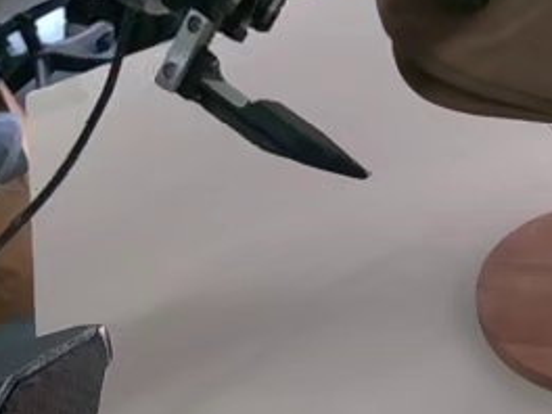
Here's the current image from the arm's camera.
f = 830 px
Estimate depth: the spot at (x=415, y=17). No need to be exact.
33 centimeters

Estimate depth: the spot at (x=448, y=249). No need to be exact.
51 centimeters

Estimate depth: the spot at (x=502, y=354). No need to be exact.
43 centimeters

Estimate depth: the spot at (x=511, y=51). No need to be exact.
31 centimeters

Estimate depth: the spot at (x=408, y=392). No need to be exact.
44 centimeters

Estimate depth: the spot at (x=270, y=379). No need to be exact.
47 centimeters

